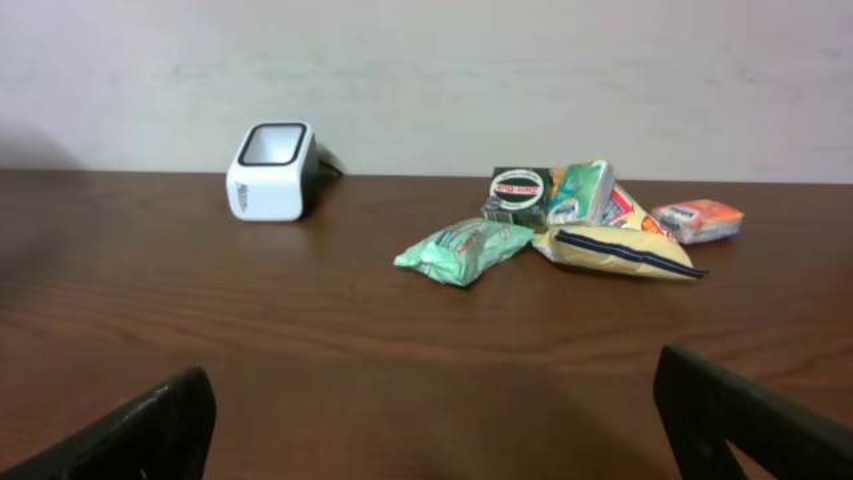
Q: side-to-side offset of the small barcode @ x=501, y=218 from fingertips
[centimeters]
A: right: 7.8 cm
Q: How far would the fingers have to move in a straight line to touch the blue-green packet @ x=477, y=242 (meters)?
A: 0.321 m
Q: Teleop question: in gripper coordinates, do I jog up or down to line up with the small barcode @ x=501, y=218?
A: down
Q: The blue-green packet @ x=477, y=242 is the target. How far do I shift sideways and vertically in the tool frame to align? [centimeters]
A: right: 5.0 cm and down: 10.2 cm
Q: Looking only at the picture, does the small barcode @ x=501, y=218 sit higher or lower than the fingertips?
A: higher
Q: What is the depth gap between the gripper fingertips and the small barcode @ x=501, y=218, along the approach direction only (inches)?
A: 13.3 in
